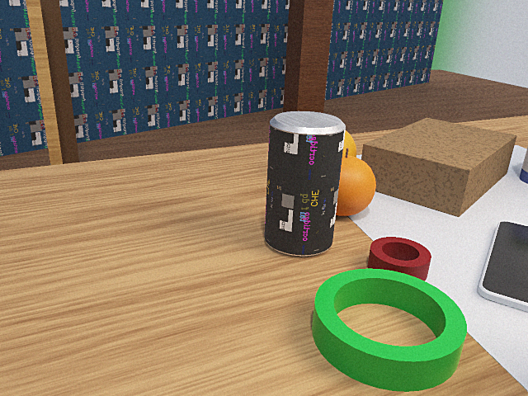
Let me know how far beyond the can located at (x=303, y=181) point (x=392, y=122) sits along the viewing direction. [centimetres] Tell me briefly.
Relative to the can located at (x=303, y=181), point (x=392, y=122) is further back by 314.8 centimeters.
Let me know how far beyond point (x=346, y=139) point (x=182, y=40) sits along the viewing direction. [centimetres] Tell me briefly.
Relative to point (x=346, y=139), point (x=182, y=40) is further back by 246.3 centimeters.
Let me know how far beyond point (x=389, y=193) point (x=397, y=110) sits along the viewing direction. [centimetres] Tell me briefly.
Relative to point (x=389, y=193), point (x=397, y=110) is further back by 334.1 centimeters.
